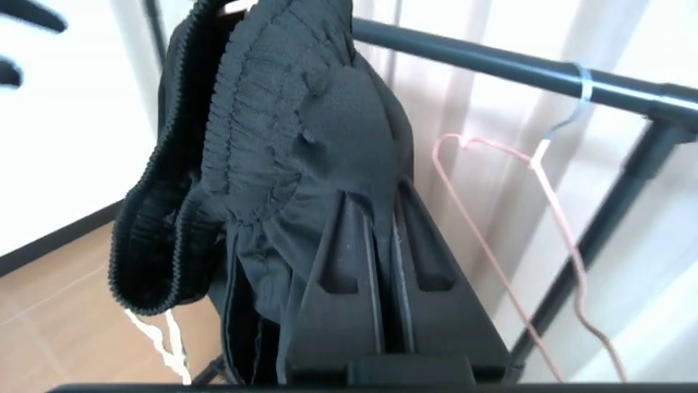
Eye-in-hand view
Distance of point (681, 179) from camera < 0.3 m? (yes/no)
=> no
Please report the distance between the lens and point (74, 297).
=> approximately 1.45 m
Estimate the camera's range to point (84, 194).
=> approximately 1.59 m
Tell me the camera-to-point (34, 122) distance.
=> approximately 1.32 m
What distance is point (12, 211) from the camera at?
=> approximately 1.39 m
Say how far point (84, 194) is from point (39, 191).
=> approximately 0.17 m
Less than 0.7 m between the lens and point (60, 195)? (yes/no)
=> no
